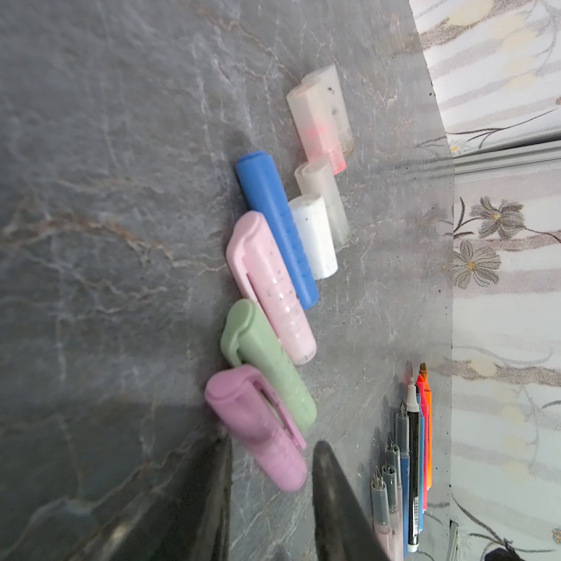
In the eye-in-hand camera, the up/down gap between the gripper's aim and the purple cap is 0.8 cm up.
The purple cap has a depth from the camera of 9.3 cm.
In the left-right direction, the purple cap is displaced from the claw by 0.5 cm to the left.
